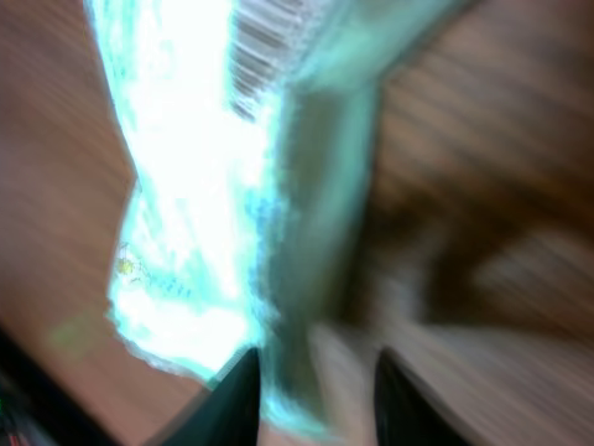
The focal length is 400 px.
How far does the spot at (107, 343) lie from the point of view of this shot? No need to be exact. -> It's about 234 millimeters away.
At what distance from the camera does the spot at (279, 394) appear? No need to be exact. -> The spot at (279, 394) sits about 107 millimeters away.
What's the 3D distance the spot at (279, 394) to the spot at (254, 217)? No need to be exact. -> My estimate is 49 millimeters.
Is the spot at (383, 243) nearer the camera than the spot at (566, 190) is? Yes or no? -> No
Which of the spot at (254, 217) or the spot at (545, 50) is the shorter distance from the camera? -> The spot at (545, 50), it seems.
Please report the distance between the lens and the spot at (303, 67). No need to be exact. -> I'd estimate 77 millimeters.
